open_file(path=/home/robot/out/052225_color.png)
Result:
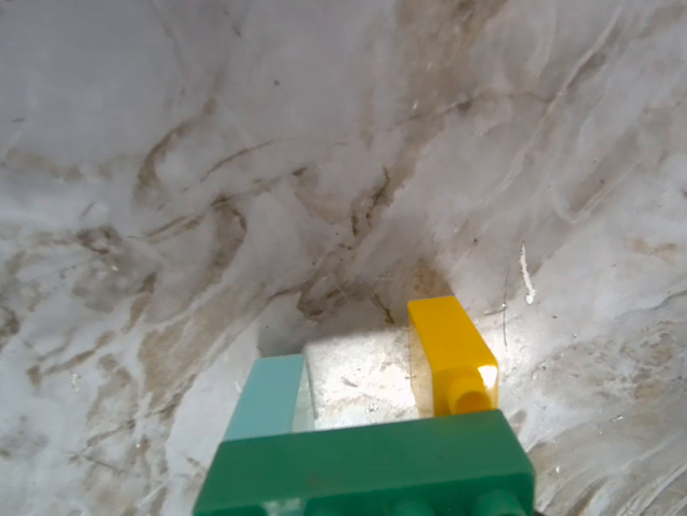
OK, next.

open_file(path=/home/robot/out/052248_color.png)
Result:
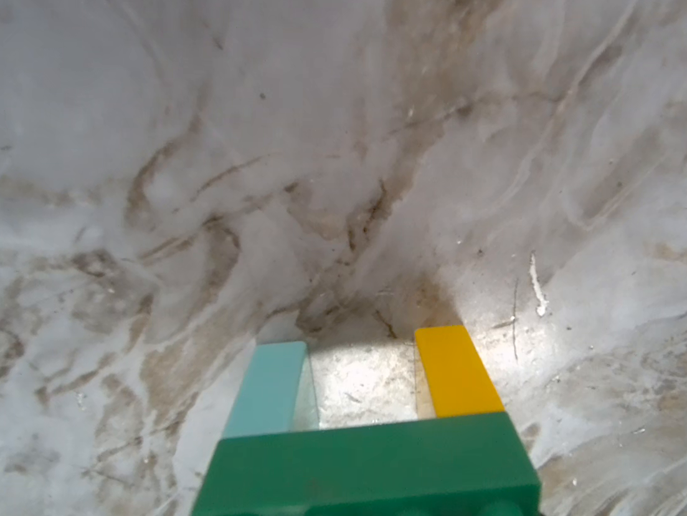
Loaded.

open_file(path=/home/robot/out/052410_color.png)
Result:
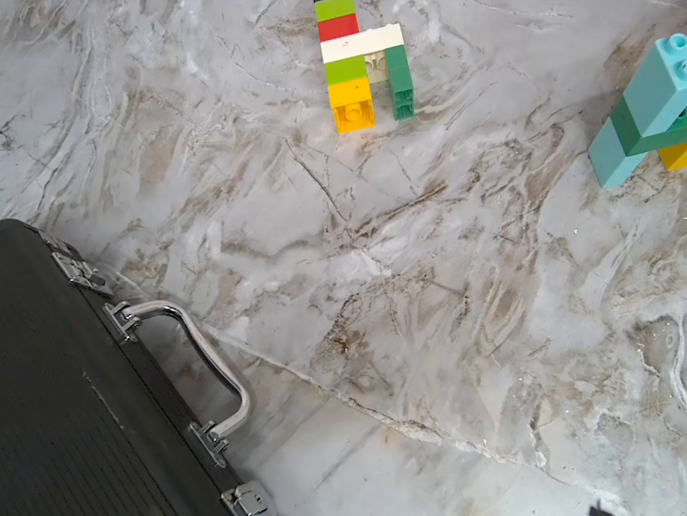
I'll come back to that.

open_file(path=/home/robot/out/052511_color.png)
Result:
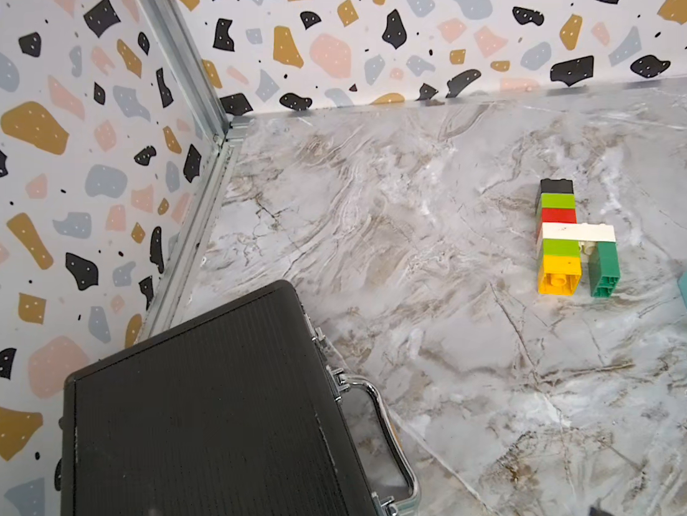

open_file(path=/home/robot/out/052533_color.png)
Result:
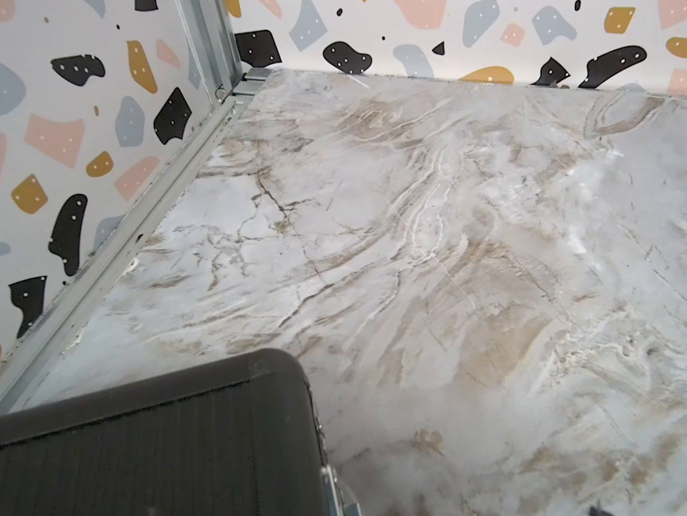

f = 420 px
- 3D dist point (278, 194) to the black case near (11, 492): 220 mm
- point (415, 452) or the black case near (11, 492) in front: The black case near (11, 492)
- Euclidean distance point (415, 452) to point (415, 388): 29 mm
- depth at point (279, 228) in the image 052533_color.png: 281 mm
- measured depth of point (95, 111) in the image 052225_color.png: 115 mm
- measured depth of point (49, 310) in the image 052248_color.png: 126 mm
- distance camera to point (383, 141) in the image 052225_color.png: 116 mm
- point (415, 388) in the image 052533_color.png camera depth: 193 mm
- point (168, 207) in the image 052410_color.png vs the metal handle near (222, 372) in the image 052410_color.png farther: Point (168, 207) in the image 052410_color.png
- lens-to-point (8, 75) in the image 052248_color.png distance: 108 mm
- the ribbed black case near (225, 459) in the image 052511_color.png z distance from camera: 286 mm
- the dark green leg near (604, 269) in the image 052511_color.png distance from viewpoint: 354 mm
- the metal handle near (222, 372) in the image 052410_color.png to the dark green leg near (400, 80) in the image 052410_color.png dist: 239 mm
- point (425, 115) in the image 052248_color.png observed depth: 105 mm
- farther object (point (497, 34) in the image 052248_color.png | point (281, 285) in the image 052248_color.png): Point (281, 285) in the image 052248_color.png
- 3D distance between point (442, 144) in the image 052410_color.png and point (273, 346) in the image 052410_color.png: 198 mm
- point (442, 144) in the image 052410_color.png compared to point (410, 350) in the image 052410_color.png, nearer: Point (410, 350) in the image 052410_color.png
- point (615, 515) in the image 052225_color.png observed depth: 154 mm
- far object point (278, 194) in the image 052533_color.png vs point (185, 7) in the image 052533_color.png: Point (185, 7) in the image 052533_color.png
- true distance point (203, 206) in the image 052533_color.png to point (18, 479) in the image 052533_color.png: 208 mm
